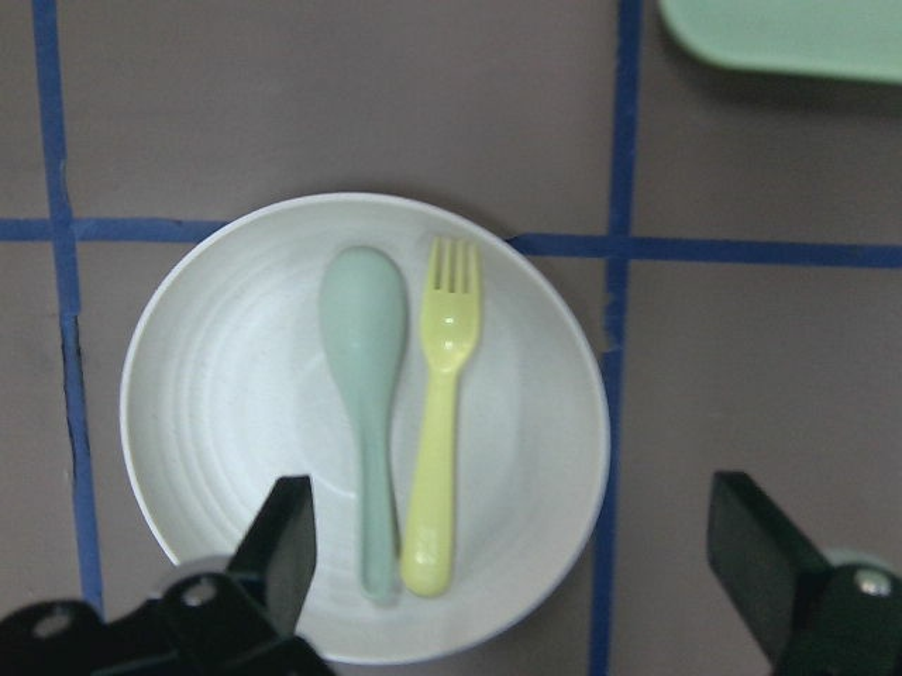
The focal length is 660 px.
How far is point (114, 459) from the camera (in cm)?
30.3
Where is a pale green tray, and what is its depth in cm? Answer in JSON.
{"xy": [822, 38], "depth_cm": 26.6}
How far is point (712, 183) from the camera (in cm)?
27.9
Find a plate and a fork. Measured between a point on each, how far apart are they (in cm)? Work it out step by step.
Plate: pixel (230, 404), depth: about 29.0 cm
Fork: pixel (453, 295), depth: about 26.9 cm
Offset in the image plane: about 10.9 cm
Depth offset = 29.0 - 26.9 = 2.1 cm
Straight-line distance = sqrt(offset in the image plane^2 + depth offset^2) = sqrt(10.9^2 + 2.1^2) = 11.1 cm
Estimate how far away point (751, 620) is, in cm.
12.2
